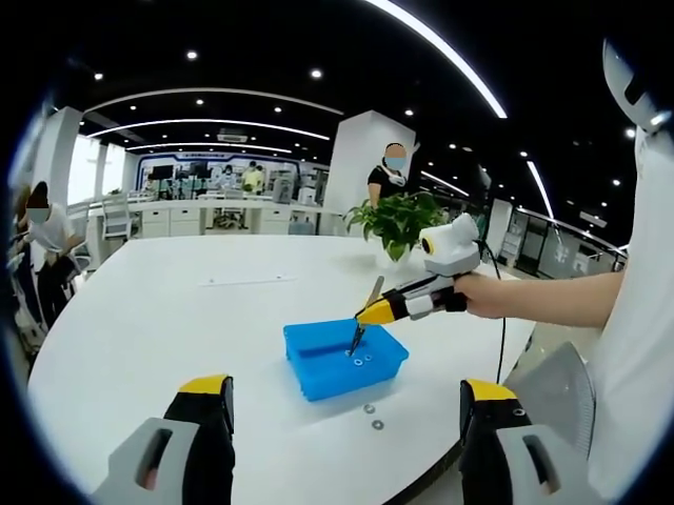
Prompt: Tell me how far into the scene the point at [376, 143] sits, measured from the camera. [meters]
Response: 2.78

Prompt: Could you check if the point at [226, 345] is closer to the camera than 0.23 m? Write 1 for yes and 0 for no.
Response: 0

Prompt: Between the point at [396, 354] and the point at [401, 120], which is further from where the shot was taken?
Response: point at [401, 120]

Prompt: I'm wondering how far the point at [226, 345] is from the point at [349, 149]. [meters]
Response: 3.39

